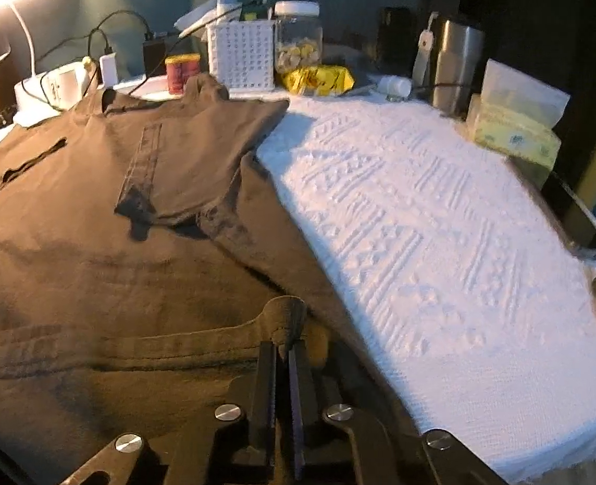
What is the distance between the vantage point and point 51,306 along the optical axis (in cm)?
13.6

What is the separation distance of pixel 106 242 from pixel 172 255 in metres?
0.051

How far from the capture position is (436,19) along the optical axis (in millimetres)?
367

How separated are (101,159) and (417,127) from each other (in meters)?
0.361

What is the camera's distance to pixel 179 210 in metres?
0.202

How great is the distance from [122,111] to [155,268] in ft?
1.135

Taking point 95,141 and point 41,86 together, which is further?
point 41,86

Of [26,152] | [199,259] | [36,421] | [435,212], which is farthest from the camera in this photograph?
[26,152]

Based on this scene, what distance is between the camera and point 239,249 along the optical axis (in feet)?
0.571

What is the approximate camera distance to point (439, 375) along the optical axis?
130 mm

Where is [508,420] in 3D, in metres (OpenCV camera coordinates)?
(0.101, 0.080, 0.109)

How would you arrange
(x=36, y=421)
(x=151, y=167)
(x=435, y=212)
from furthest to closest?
(x=151, y=167) > (x=435, y=212) > (x=36, y=421)

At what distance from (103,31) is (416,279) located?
0.618 metres

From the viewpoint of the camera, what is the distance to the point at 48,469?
74mm

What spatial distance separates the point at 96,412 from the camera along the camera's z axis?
0.098m

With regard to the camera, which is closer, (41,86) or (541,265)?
(541,265)

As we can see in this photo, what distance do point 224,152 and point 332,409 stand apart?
0.231m

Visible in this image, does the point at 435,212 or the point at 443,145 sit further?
the point at 443,145

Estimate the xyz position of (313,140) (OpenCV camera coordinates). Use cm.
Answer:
(1.6, -10.2, 31.0)

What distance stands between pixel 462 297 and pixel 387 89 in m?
0.408

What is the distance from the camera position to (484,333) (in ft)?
0.482

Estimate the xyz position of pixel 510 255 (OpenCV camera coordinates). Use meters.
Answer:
(0.154, 0.006, 0.195)

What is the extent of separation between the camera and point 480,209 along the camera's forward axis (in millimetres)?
236
